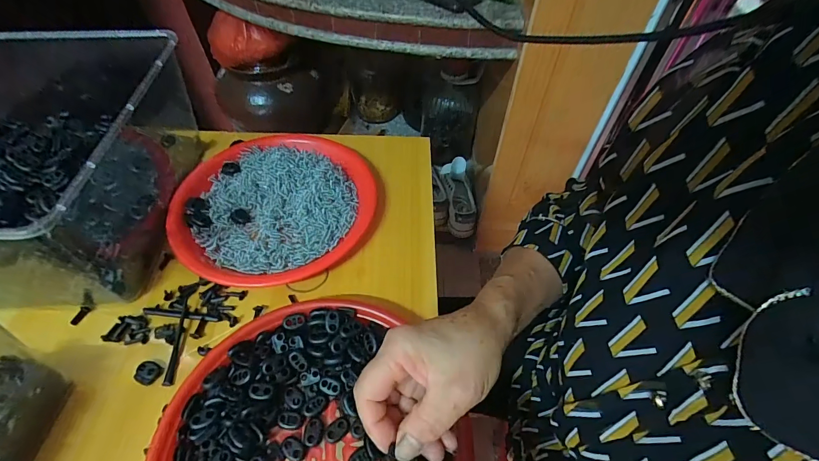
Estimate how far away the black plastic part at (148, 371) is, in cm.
33.4
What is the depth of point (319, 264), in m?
0.44
